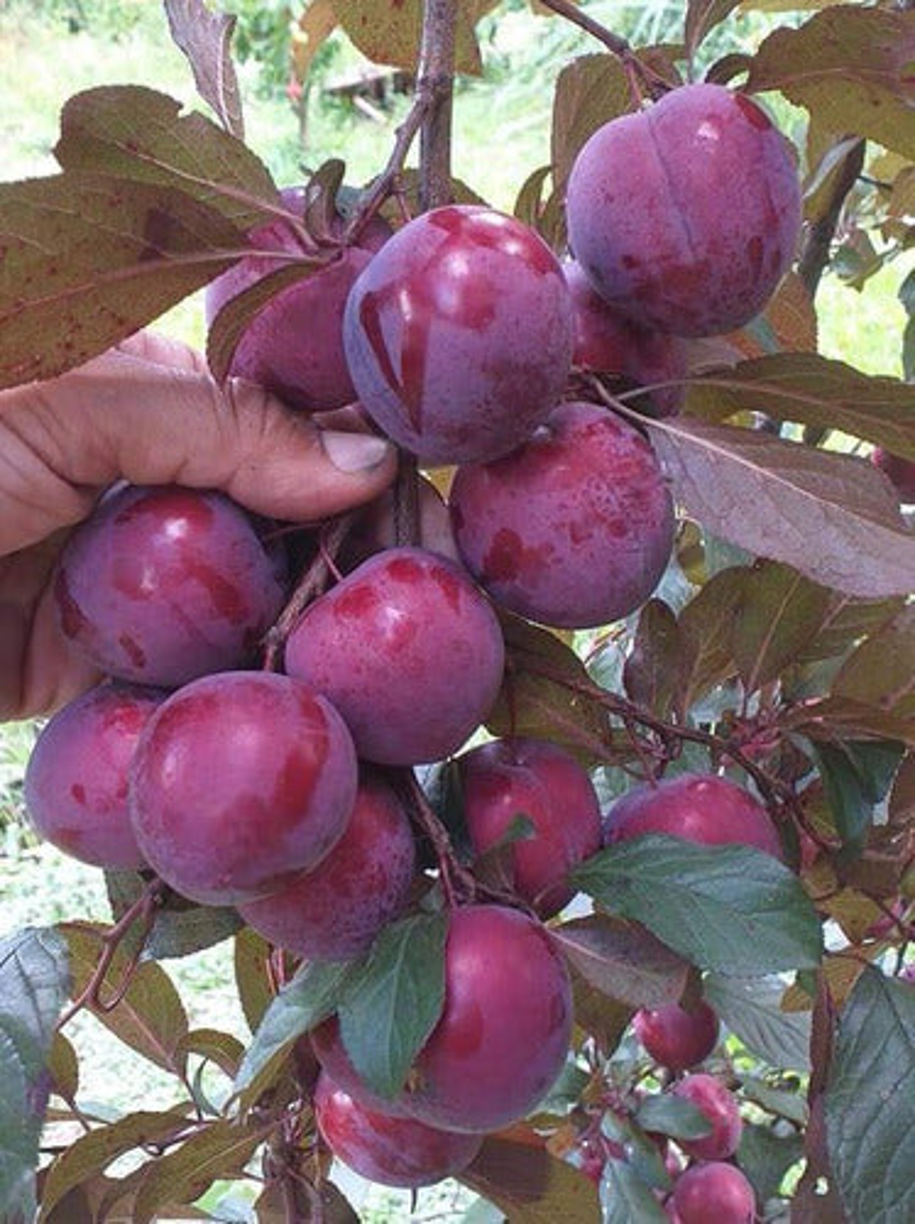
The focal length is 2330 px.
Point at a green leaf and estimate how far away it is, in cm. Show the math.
Location: (708, 902)
Edge pixels: (585, 862), (820, 941)
Apparent span = sqrt((820 - 585)^2 + (941 - 862)^2) = 248 px
True span ≈ 5.2 cm
Distance from the camera = focal length * true span / apparent span = 2330 * 5.2 / 248 = 48.9 cm
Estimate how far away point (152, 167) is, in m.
0.495
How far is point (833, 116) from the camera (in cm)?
55.4
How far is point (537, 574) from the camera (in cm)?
48.3
